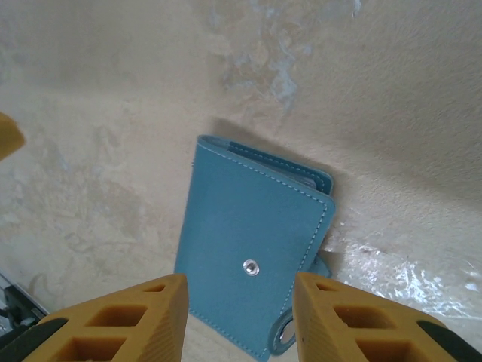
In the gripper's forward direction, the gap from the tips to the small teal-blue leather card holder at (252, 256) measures 48mm.
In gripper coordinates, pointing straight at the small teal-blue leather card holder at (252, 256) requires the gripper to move down.
